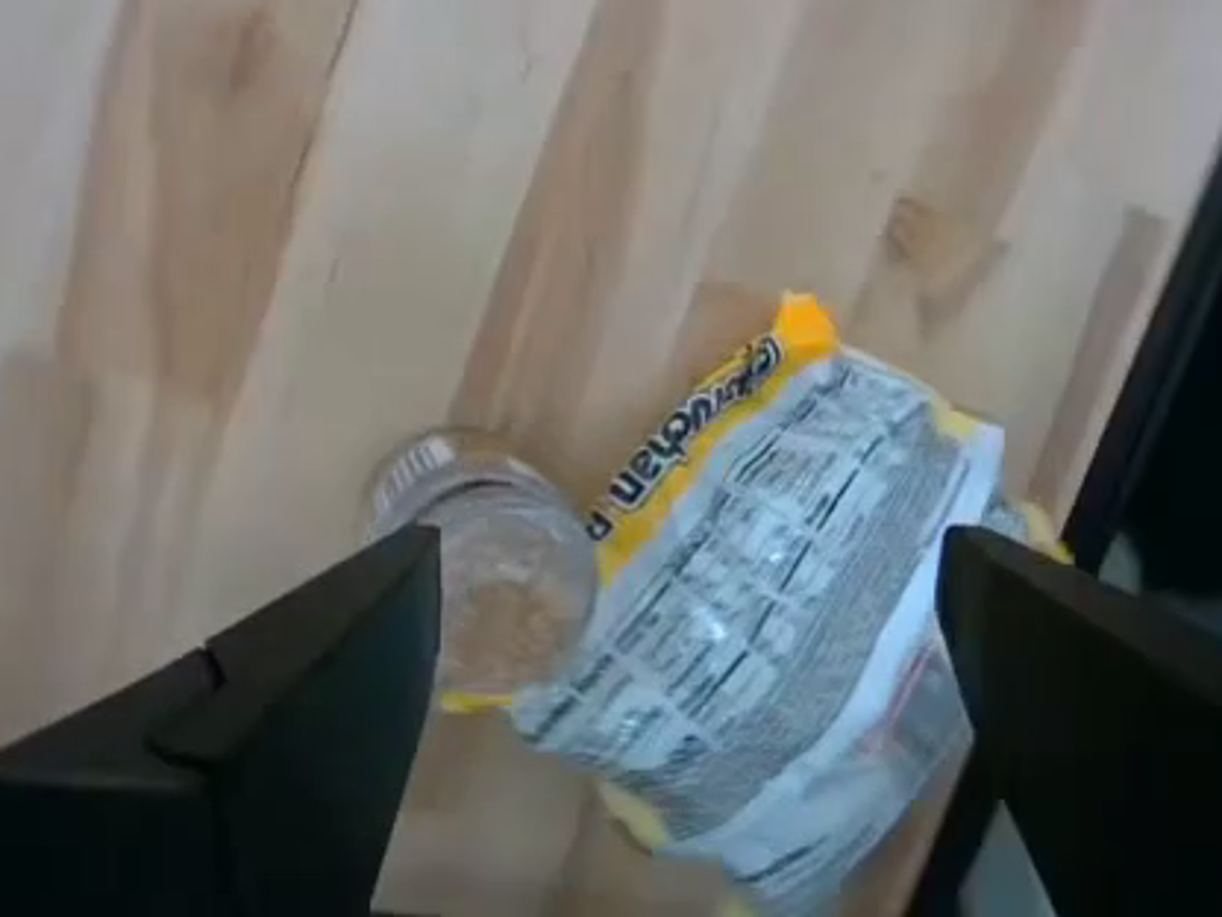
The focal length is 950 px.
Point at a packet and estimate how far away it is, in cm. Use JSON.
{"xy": [797, 627], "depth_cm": 20.5}
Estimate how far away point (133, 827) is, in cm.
5.0
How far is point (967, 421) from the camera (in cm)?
24.1
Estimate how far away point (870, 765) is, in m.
0.21
